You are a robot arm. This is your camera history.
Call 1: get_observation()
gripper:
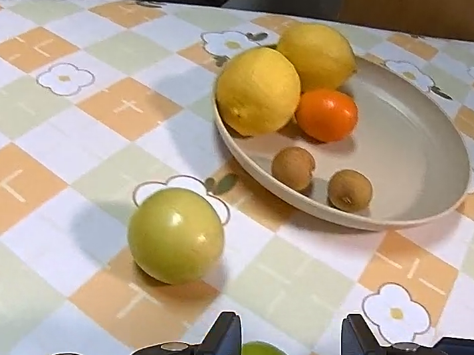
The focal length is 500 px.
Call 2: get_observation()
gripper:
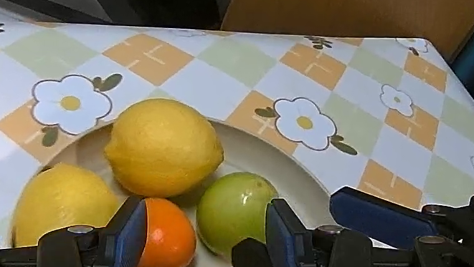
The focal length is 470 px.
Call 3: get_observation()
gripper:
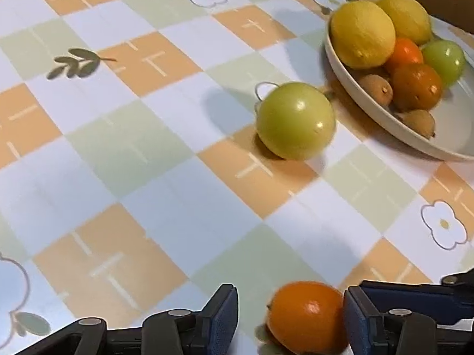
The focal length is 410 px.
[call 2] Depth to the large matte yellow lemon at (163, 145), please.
244mm

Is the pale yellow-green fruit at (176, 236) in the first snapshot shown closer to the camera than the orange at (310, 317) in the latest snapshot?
No

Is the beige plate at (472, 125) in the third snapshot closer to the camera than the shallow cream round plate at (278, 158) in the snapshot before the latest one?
No

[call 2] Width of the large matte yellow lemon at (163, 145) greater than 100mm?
No

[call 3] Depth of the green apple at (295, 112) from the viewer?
227mm

